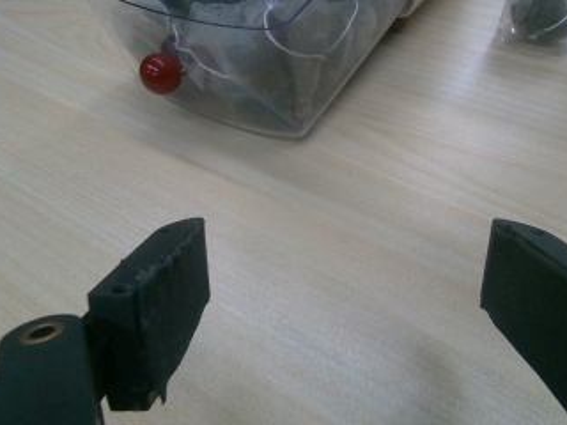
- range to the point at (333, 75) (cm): 18.2
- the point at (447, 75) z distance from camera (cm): 21.4
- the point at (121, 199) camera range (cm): 17.1
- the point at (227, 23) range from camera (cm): 14.9
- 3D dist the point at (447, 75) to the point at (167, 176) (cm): 16.3
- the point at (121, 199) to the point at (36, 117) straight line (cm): 8.5
